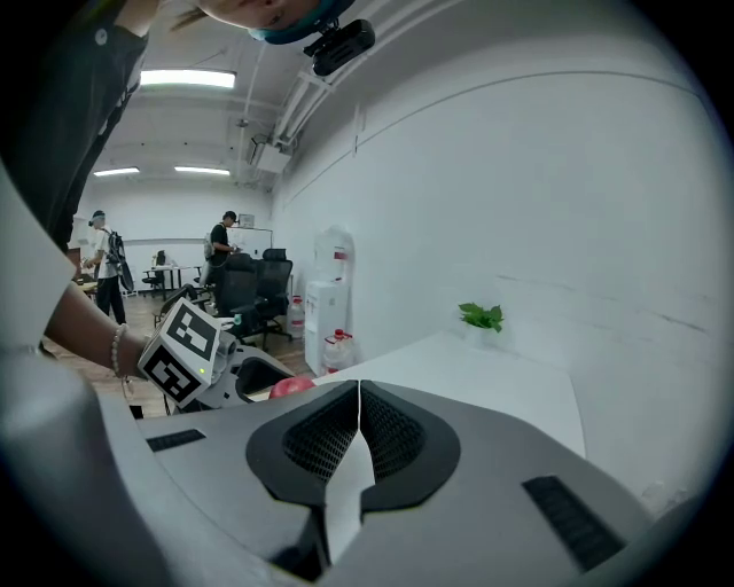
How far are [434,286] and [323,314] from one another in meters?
0.881

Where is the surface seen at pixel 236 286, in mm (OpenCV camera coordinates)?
(-1244, -85, 1437)

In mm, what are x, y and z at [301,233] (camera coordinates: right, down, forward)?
(-924, -867, 2281)

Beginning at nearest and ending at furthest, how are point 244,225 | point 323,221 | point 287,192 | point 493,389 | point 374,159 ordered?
point 493,389, point 374,159, point 323,221, point 287,192, point 244,225

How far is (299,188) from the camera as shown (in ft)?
7.497

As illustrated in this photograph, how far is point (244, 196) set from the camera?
3411 mm

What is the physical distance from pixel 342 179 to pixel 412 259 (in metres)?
1.115

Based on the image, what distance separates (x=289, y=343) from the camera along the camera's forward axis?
2.012 m

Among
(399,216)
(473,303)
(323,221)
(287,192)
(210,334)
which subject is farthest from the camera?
(287,192)

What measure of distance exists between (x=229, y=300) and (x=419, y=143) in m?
1.981

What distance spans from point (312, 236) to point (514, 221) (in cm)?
194.7

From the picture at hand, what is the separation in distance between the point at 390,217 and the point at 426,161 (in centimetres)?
39.7

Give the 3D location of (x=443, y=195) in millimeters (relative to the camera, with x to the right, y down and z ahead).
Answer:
(389, -506, 771)

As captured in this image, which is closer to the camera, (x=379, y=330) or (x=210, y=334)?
(x=210, y=334)

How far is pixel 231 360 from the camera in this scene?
0.187 m

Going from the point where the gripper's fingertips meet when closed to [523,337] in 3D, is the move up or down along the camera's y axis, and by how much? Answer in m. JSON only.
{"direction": "down", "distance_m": 0.117}

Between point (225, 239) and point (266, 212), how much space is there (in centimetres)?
235.8

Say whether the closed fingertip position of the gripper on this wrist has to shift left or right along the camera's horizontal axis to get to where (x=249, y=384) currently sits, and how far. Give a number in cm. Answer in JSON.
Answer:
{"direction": "left", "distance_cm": 17.5}

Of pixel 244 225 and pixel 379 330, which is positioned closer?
pixel 379 330

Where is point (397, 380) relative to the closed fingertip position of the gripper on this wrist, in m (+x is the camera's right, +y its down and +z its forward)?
(0.088, 0.173, 0.322)

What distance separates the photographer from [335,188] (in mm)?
1528

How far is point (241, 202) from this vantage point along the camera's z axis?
3394 millimetres

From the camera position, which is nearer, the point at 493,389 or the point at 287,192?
the point at 493,389

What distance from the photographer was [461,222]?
721mm

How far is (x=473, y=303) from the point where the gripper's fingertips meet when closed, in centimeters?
74.1

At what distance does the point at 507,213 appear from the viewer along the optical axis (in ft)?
1.833

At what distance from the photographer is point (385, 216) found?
1079 millimetres
